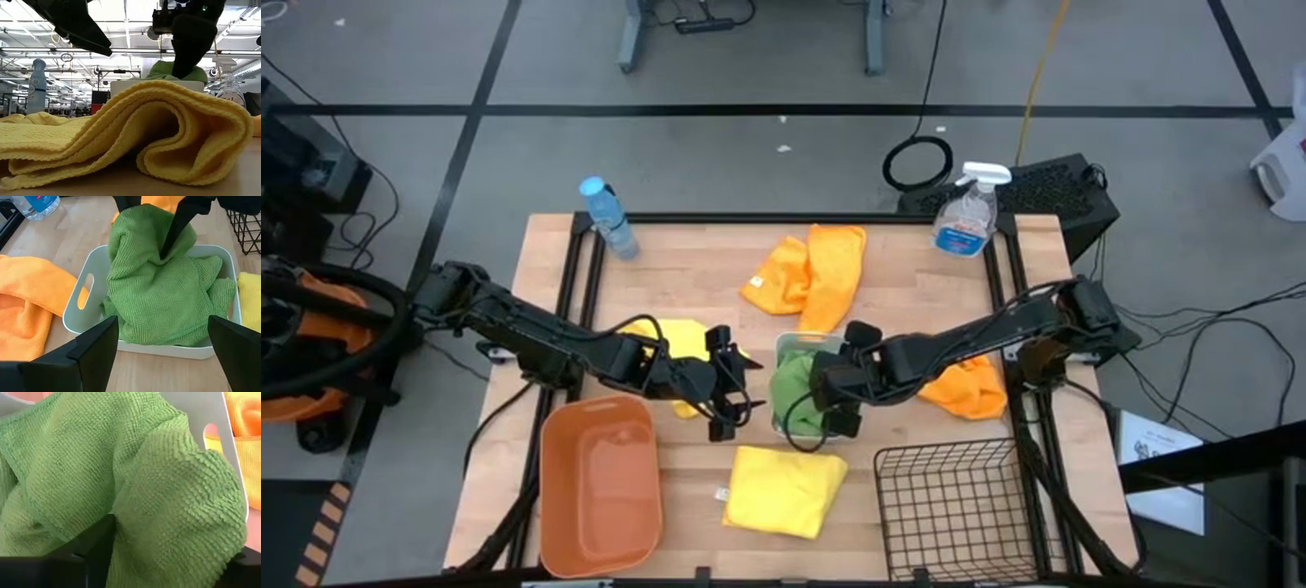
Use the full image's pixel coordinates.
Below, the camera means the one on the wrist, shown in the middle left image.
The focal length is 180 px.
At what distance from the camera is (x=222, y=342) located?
8.3 cm

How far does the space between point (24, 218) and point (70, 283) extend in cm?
36.2

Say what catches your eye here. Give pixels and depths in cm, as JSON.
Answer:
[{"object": "green towel", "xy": [158, 294], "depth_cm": 19.0}, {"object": "white bin", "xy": [77, 313], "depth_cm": 24.4}]

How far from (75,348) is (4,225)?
1.864ft

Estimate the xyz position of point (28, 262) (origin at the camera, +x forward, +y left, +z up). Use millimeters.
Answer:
(361, 197, 61)

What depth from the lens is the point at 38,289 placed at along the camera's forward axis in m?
0.30

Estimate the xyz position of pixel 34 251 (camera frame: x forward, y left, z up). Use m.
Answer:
(0.442, 0.230, 0.101)

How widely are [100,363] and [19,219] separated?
0.59 metres

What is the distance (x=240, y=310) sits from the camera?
17.8 centimetres

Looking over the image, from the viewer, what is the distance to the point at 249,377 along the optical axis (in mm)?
65

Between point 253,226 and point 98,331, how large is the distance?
40.7cm

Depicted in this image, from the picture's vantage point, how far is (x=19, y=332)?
11.83 inches

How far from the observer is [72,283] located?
0.32 meters

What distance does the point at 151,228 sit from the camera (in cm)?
18.7

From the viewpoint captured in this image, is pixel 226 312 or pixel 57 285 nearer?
pixel 226 312

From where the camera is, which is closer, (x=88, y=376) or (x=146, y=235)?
(x=88, y=376)

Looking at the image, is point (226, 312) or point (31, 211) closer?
point (226, 312)

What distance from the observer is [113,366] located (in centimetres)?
25.2
